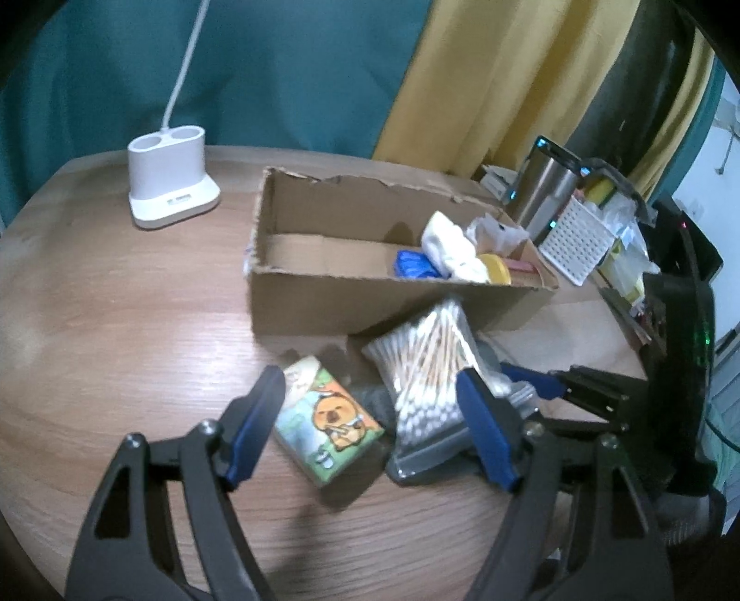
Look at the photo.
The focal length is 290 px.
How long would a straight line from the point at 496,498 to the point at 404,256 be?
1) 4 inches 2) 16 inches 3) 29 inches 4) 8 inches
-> 4
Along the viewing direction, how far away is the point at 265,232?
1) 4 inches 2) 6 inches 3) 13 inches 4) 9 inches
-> 4
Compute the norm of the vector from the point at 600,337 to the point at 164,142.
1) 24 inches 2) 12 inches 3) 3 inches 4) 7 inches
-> 1
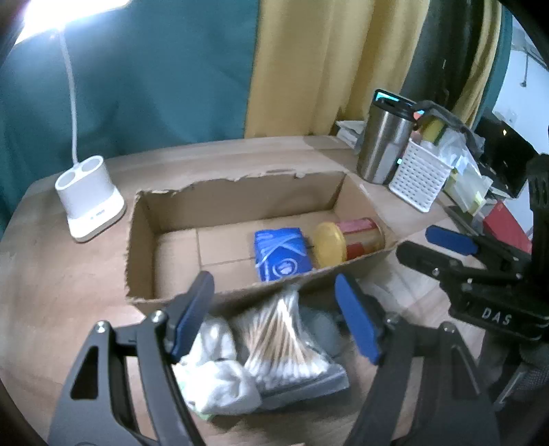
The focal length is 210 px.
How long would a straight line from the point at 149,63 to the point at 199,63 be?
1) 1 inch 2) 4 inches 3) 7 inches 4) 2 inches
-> 2
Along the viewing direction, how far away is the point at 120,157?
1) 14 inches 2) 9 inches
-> 1
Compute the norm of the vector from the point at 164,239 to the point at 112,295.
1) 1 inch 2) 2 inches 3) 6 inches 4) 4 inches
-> 4
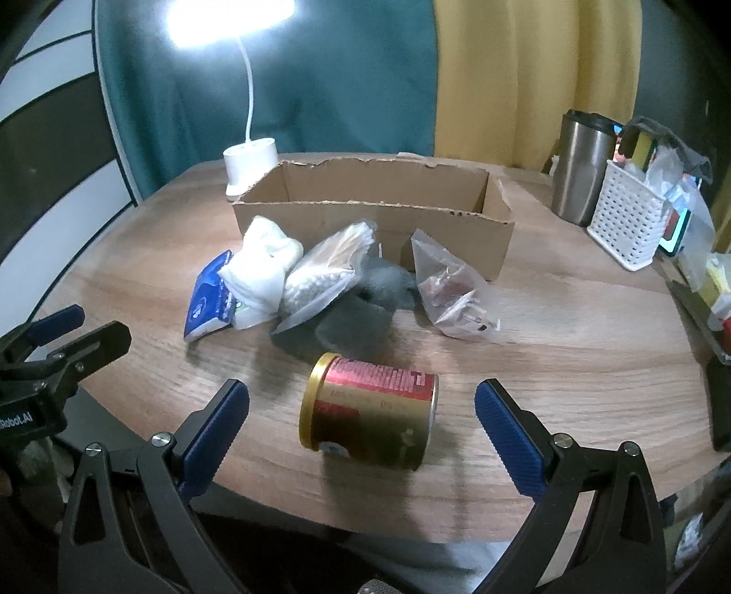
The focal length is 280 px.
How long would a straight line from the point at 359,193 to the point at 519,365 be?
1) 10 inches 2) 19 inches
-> 1
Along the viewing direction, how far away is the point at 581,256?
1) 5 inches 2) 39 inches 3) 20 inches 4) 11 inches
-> 4
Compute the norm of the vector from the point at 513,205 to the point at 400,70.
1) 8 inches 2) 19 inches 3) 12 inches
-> 3
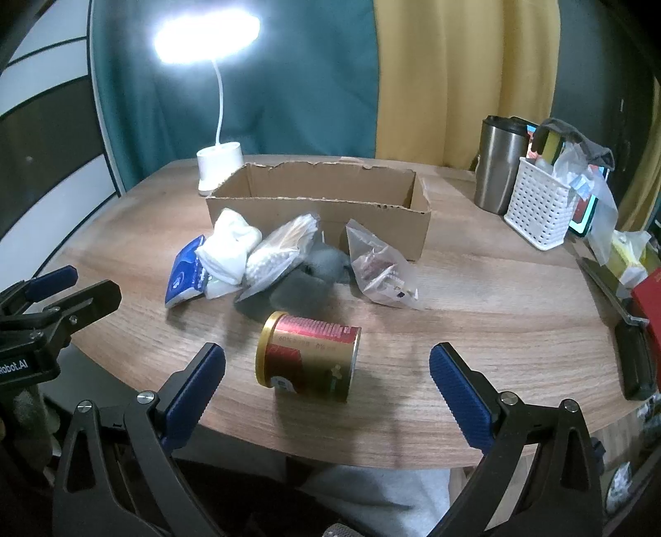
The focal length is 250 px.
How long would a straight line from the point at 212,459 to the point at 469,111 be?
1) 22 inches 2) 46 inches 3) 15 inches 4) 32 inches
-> 4
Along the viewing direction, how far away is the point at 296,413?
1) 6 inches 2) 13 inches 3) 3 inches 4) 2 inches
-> 1
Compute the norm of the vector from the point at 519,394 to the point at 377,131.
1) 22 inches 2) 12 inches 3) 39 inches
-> 1
